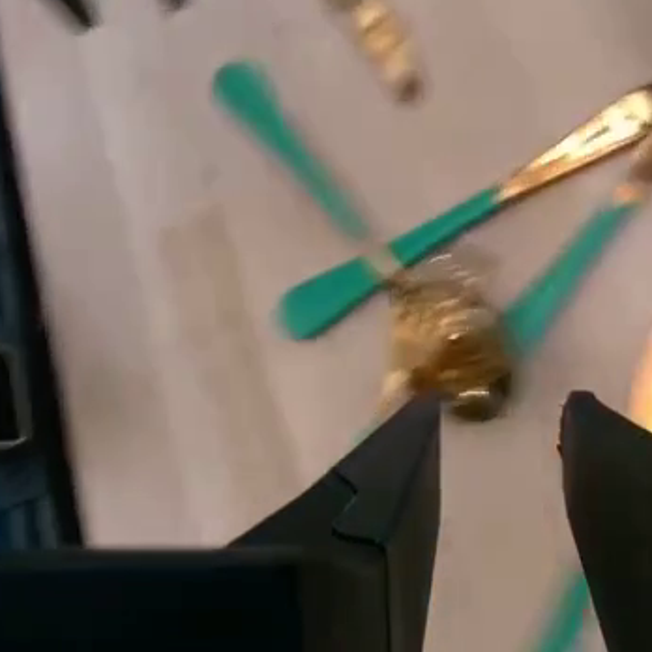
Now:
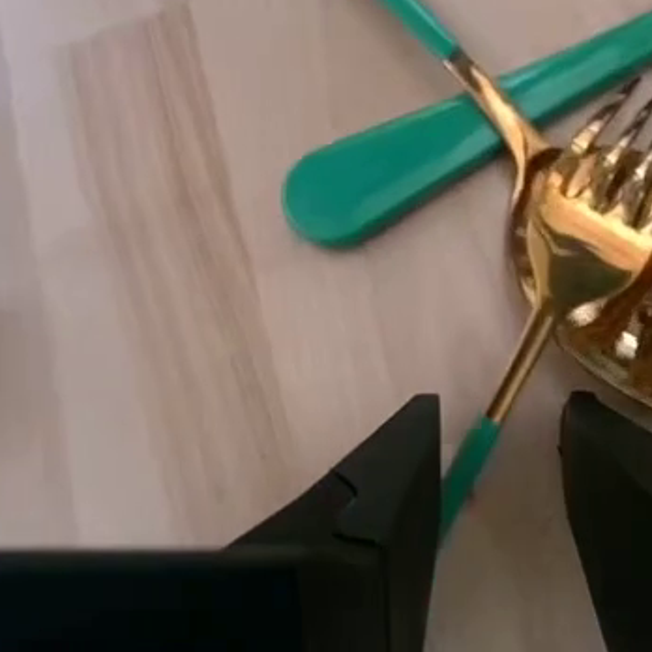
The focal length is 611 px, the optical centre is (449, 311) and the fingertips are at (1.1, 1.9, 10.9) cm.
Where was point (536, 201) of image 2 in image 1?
[407, 309]
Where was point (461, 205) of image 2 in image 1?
[367, 313]
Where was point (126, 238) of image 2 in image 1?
[198, 336]
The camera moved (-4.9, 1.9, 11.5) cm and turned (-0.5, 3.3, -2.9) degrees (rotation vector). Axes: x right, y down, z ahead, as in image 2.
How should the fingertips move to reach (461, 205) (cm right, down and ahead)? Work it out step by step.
In image 1: (367, 313)
Lens distortion: small
With the camera's turn undone = (367, 313) rotated by (0.5, -3.3, 2.9) degrees = (331, 303)
Disparity in x = 331 - 461 = -130 px
Pixels from centre = 331 - 449 = -118 px
Depth = (focal length * move right - pixels from centre * move ahead) / disparity = (611 * (-4.9) - (-118) * 11.5) / (-130) = (-2993.9 - (-1357)) / (-130) = -1636.9 / (-130) = 12.6 cm
Right of the camera = (x - centre x) * depth / focal length = (461 - 449) * 12.6 / 611 = 0.2 cm
Down from the camera = (y - centre y) * depth / focal length = (205 - 311) * 12.6 / 611 = -2.2 cm
From the fingertips = (right, down, depth) - fingertips = (0.2, -2.2, 12.6) - (1.1, 1.9, 10.9) = (-0.9, -4.1, 1.7) cm
Between the fingers? no
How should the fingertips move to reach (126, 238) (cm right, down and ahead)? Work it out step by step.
In image 1: (198, 336)
Lens distortion: small
With the camera's turn undone = (198, 336) rotated by (0.5, -3.3, 2.9) degrees = (155, 317)
Disparity in y = 317 - 238 = 79 px
Pixels from centre = 317 - 311 = 6 px
Depth = (focal length * move down - pixels from centre * move ahead) / disparity = (611 * 1.9 - 6 * 11.5) / 79 = (1160.9 - 69) / 79 = 1091.9 / 79 = 13.8 cm
Right of the camera = (x - centre x) * depth / focal length = (126 - 449) * 13.8 / 611 = -7.3 cm
Down from the camera = (y - centre y) * depth / focal length = (238 - 311) * 13.8 / 611 = -1.6 cm
From the fingertips = (right, down, depth) - fingertips = (-7.3, -1.6, 13.8) - (1.1, 1.9, 10.9) = (-8.4, -3.5, 2.9) cm
Between the fingers? no
